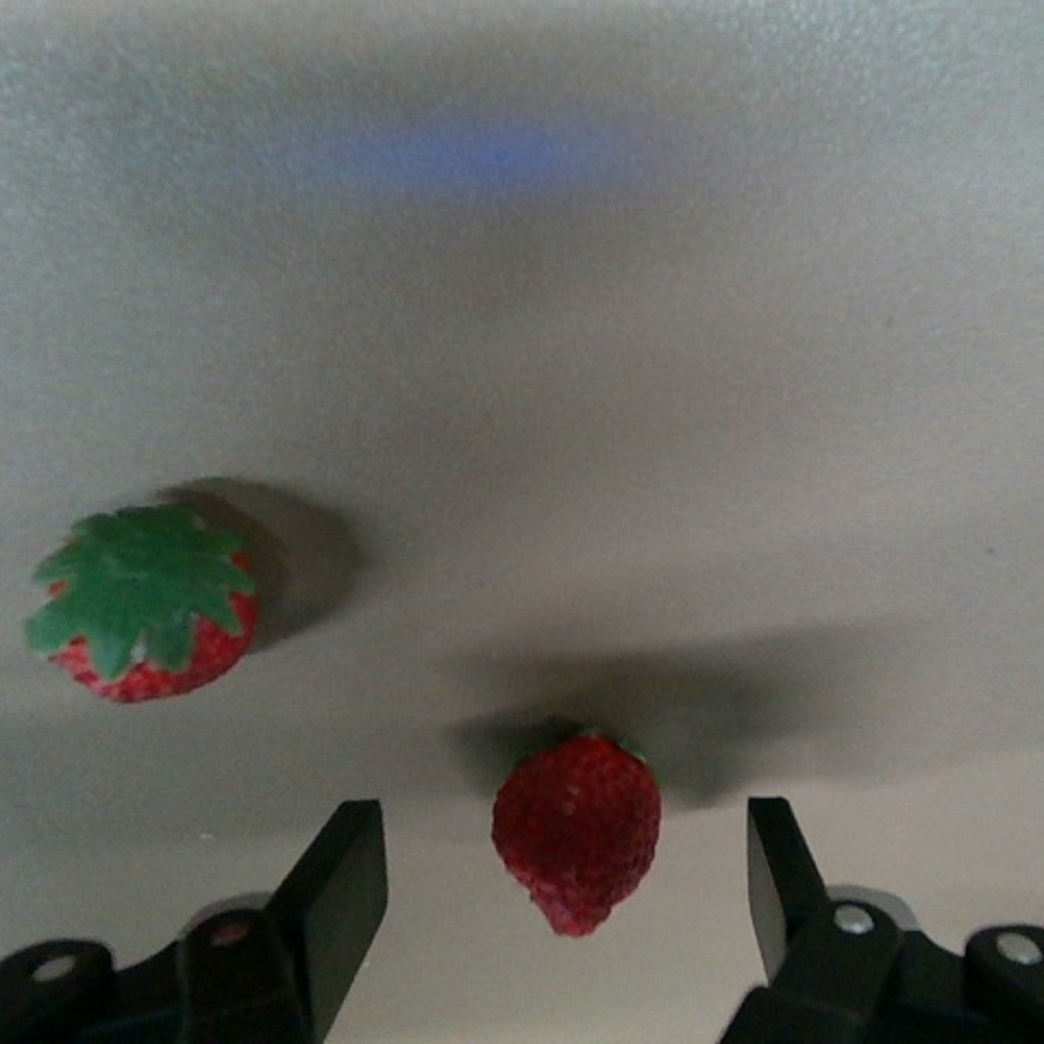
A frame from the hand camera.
What gripper opening do I need for the strawberry? [cm] A rough figure will do.
Approximately 3 cm.
